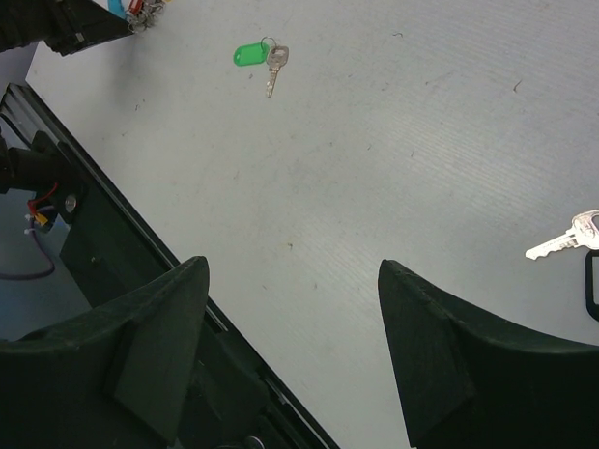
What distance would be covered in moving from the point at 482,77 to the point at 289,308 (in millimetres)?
252

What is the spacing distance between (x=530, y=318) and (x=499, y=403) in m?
0.23

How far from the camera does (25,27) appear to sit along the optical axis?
16.54 inches

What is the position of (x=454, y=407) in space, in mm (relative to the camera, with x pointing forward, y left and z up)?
(80, -33, -39)

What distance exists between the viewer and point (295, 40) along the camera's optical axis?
1.246 feet

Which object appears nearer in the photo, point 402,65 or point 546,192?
point 546,192

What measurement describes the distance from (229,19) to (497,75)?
302mm

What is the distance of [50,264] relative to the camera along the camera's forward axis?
604 millimetres

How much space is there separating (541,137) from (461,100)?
0.06 metres

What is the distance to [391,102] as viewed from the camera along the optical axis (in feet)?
1.05

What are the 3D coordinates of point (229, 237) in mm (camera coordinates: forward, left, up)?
(406, 75, -13)

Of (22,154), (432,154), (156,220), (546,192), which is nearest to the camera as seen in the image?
(546,192)

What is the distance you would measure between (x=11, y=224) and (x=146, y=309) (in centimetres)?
77.8

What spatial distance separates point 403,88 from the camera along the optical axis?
0.32 metres

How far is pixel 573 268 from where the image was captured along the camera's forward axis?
0.24 m

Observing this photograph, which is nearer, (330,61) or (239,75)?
(330,61)

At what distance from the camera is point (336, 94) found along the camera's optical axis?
34.9cm

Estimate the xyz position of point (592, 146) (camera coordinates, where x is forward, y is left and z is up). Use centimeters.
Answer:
(24.4, -19.1, 5.1)

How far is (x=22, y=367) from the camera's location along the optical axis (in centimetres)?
4.9

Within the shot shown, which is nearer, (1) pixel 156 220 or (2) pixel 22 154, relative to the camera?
(1) pixel 156 220

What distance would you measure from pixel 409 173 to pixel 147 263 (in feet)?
1.11

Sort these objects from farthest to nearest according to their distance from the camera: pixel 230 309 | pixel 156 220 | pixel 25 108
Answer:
pixel 25 108, pixel 156 220, pixel 230 309

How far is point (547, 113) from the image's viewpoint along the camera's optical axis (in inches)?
10.20
